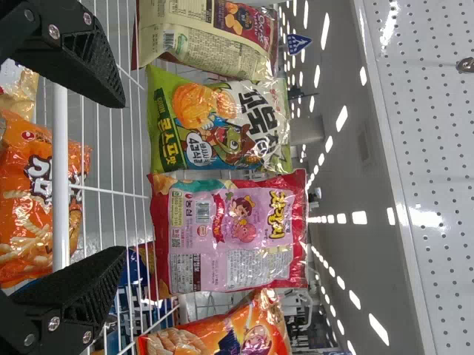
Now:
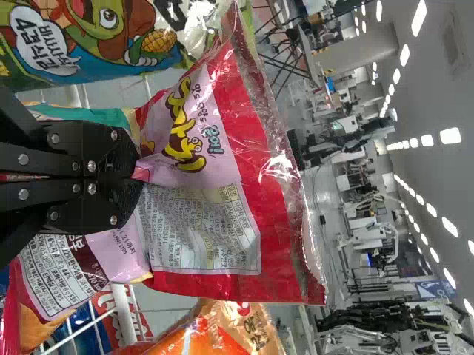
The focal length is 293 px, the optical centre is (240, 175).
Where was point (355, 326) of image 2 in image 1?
out of view
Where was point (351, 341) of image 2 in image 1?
out of view
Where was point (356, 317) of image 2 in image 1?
out of view
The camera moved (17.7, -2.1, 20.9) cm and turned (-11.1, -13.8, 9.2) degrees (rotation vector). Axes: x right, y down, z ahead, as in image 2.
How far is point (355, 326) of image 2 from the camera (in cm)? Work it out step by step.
Match in image 1: out of view, so can't triangulate
Estimated depth ~ 326.5 cm
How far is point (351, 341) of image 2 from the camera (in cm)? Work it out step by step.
Match in image 1: out of view, so can't triangulate
Estimated depth ~ 322.0 cm
